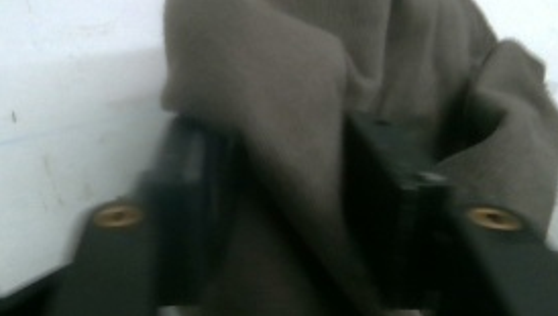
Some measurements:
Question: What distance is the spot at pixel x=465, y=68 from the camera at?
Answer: 15.8 centimeters

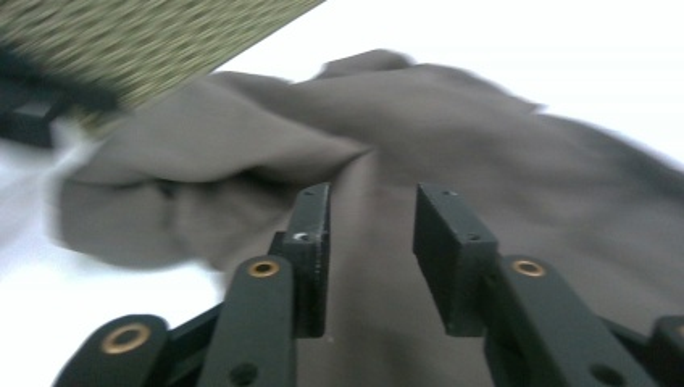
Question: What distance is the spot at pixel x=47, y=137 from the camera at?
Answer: 14.8 centimeters

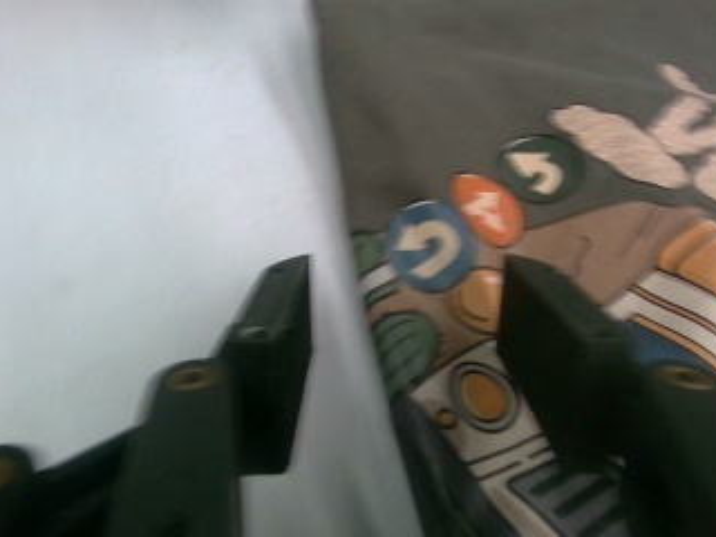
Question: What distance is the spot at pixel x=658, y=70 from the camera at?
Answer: 16.0 centimeters

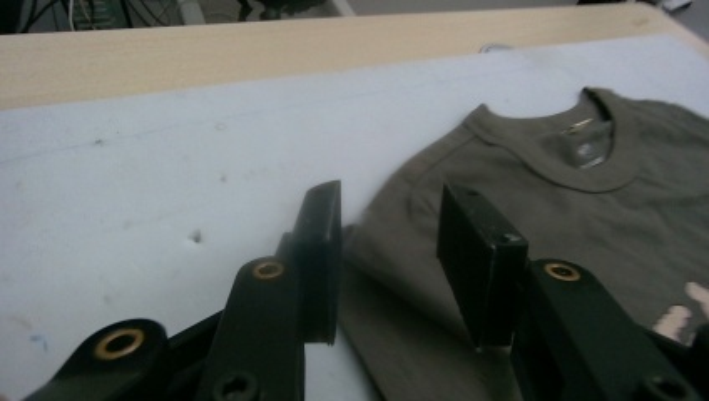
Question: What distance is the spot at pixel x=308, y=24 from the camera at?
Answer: 28.4 centimeters

